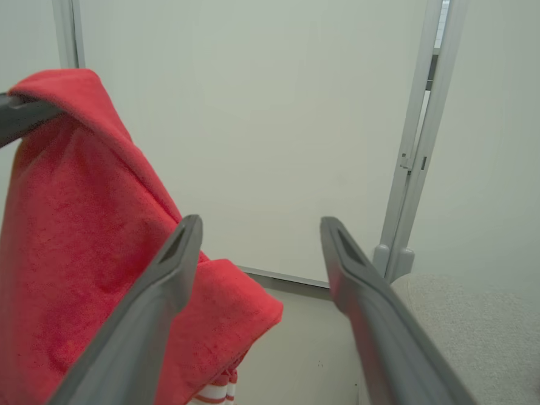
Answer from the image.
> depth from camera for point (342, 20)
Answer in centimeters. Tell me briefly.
Along the camera's viewing axis, point (342, 20) is 72 cm out.
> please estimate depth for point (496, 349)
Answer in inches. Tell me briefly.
Point (496, 349) lies at roughly 14 in from the camera.
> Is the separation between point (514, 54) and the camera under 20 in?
Nope.
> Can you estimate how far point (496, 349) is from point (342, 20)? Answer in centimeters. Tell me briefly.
The 3D distance between point (342, 20) and point (496, 349) comes to 72 cm.
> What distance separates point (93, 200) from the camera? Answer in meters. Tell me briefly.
Point (93, 200) appears at a camera distance of 0.14 m.
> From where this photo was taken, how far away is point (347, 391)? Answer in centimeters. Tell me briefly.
Looking through the camera, point (347, 391) is about 68 cm away.
